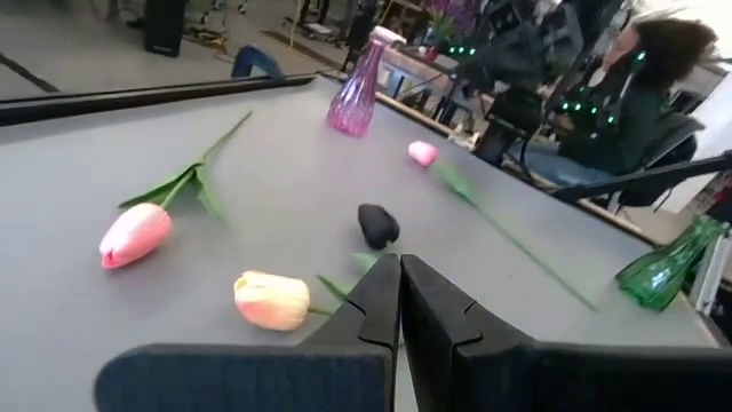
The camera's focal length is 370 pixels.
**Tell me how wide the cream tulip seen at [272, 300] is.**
Roughly 3.3 cm

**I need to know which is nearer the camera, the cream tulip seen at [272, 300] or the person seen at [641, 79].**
The cream tulip

